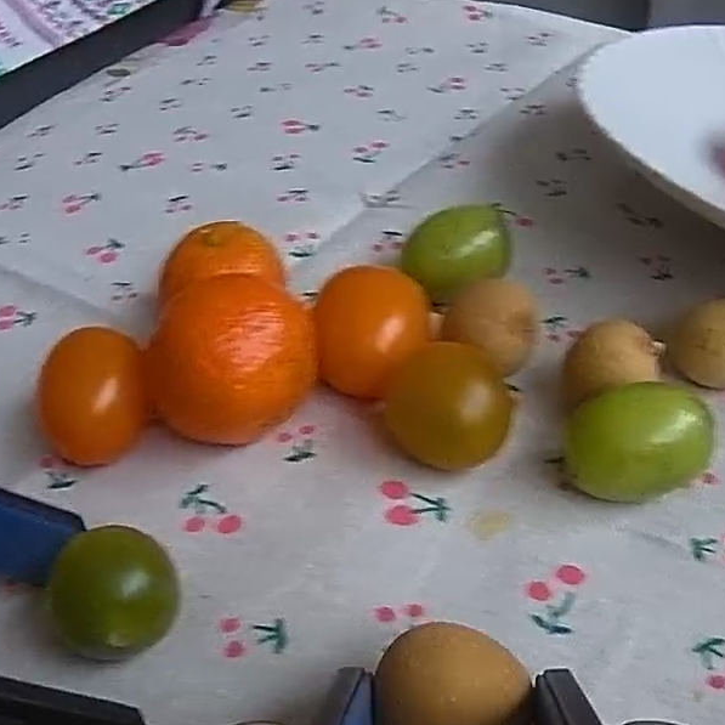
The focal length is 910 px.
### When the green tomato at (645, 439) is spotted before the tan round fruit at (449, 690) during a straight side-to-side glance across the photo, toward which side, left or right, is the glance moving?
Left.

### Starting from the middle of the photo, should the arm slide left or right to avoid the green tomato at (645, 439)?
Left.

